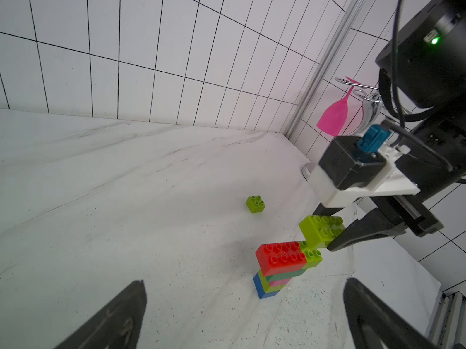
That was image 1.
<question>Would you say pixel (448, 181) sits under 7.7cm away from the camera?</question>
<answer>no</answer>
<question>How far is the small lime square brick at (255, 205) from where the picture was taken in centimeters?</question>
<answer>Approximately 42.8cm.</answer>
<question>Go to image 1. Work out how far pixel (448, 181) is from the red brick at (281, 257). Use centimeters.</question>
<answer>The distance is about 18.1cm.</answer>
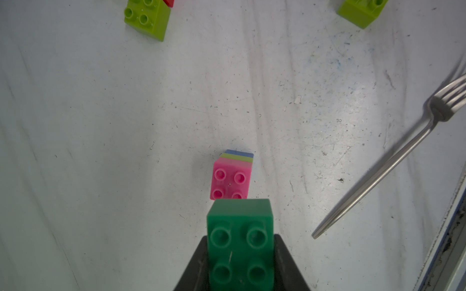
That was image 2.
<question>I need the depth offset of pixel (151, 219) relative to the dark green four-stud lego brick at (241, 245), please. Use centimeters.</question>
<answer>About 14.1cm further away.</answer>
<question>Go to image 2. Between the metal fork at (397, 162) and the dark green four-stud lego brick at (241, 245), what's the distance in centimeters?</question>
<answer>About 19.0cm, straight-line.</answer>
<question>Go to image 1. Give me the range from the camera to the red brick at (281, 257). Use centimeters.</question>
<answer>The camera is 25.5cm from the red brick at (281, 257).</answer>
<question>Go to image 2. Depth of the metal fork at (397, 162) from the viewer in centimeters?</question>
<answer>Depth: 16.5cm.</answer>
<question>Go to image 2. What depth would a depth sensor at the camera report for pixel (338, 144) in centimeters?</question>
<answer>The camera is 17.2cm from pixel (338, 144).</answer>
